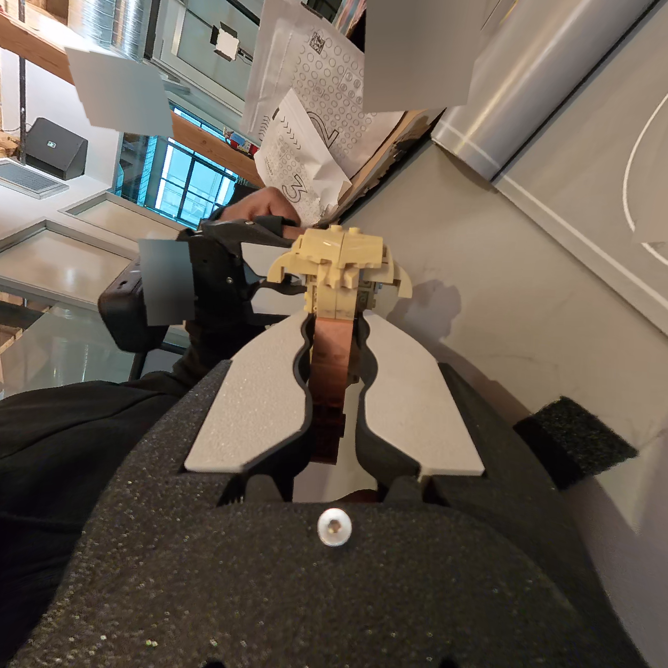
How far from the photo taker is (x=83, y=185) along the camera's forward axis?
331.3 centimetres

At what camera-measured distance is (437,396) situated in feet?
0.27

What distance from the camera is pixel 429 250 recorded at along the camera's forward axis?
0.18 m

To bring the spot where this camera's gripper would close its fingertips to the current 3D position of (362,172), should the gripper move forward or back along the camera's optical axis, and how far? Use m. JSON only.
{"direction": "forward", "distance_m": 0.189}

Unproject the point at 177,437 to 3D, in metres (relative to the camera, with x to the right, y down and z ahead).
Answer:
(-0.038, 0.025, 0.068)

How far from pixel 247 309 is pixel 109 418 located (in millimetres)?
208

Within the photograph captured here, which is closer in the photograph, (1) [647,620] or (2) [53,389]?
(1) [647,620]

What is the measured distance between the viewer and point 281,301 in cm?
24.2

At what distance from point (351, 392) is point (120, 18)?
5628 millimetres

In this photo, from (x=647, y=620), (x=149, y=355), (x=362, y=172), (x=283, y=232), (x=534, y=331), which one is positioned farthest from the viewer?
(x=149, y=355)

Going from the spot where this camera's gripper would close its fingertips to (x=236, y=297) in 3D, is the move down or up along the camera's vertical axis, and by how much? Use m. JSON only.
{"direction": "up", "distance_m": 0.022}

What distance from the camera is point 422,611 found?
0.04 metres

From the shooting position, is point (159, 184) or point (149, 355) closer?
point (149, 355)

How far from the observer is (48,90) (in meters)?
2.96

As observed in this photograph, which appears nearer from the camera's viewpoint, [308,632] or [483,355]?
[308,632]

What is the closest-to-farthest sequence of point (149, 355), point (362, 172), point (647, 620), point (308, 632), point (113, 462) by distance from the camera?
point (308, 632), point (647, 620), point (113, 462), point (362, 172), point (149, 355)

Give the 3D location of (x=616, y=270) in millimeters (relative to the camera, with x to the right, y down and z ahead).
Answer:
(92, -21, 91)

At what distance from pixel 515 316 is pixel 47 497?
1.169ft

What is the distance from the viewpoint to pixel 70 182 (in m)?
3.21

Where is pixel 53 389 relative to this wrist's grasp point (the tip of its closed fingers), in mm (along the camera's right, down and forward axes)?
(-338, 76, 194)

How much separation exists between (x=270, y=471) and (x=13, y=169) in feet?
14.88

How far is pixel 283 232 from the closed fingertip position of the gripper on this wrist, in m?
0.13

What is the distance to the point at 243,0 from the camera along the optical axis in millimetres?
4865

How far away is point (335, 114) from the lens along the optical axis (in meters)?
0.28

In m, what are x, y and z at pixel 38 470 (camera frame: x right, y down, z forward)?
(-0.247, 0.114, 0.234)
